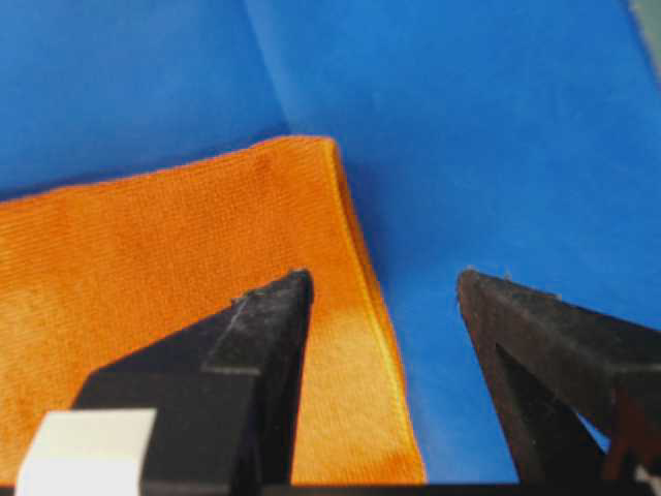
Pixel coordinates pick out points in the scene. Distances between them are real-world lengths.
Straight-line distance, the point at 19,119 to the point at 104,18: 56 mm.
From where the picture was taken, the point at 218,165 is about 264 mm away.
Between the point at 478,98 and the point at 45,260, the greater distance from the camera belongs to the point at 478,98.
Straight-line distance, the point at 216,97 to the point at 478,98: 116 mm.
